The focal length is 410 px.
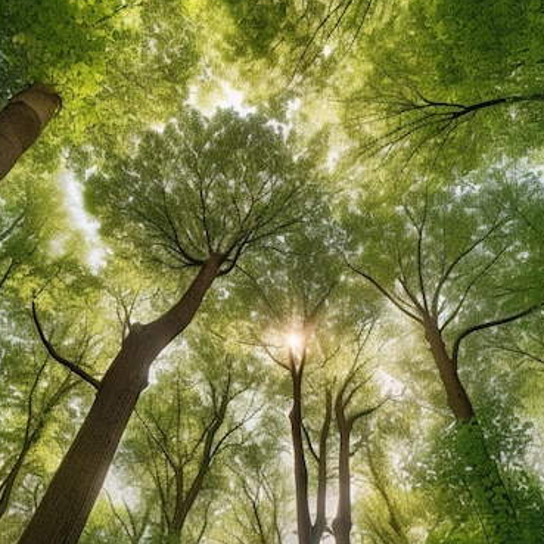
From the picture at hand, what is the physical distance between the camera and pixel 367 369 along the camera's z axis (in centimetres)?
1150

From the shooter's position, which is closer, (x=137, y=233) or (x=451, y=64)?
(x=451, y=64)

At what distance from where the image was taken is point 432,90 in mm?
7011

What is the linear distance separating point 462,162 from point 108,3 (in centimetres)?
646

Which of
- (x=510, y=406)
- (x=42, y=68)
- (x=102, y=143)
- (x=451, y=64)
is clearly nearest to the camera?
(x=42, y=68)

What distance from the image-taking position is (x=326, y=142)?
9242 mm

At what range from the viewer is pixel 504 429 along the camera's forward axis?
587 centimetres

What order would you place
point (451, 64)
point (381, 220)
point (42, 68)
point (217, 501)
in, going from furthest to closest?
point (217, 501) → point (381, 220) → point (451, 64) → point (42, 68)

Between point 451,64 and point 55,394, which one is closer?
point 451,64

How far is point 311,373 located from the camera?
12.1m

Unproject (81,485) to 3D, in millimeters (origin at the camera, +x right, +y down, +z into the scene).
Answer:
(-1638, 1866, 3498)

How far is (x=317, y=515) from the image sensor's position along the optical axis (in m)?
8.70

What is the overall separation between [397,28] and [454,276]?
5.97 metres

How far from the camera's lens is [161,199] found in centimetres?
842

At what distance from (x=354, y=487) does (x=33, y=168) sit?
47.2 feet

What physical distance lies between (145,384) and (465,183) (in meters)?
9.43

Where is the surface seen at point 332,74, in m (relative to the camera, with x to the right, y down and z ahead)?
(1.21, -3.83, 8.42)

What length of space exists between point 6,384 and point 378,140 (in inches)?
476

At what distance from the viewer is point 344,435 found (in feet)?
32.3

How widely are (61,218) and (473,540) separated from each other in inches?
520

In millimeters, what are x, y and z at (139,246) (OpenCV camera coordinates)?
(-2722, -463, 8696)

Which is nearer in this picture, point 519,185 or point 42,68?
point 42,68

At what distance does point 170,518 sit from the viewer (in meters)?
12.4
